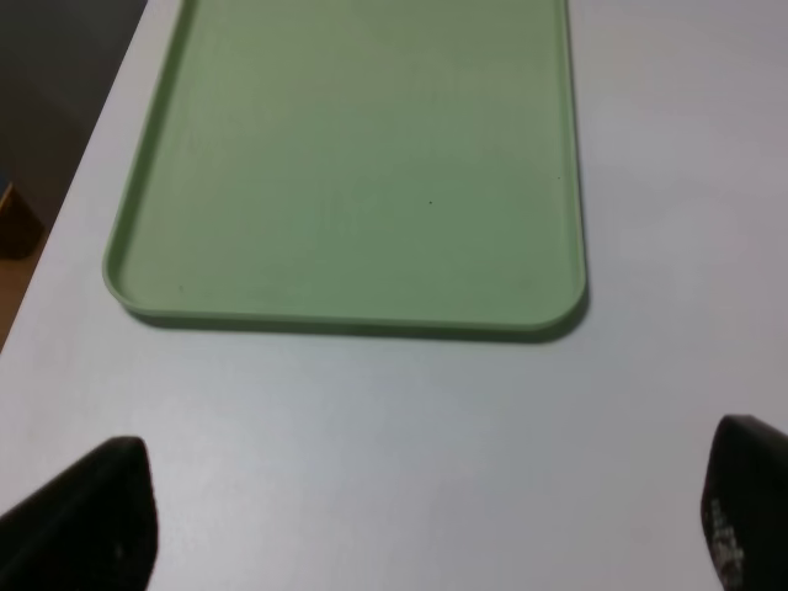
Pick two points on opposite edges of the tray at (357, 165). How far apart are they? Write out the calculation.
Actual size ~ 26.0 cm
Edge pixels: (132, 168), (576, 168)
Size in the image = 576 - 132 = 444 px
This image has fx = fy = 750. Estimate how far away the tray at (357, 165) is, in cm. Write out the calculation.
Distance from the camera = focal length * actual size / size in the image = 750 * 26.0 / 444 = 43.9 cm
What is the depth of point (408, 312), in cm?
39.4
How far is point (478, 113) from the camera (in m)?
0.47
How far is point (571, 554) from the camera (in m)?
0.33
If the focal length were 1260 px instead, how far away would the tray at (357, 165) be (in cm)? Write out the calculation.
Distance from the camera = focal length * actual size / size in the image = 1260 * 26.0 / 444 = 73.8 cm
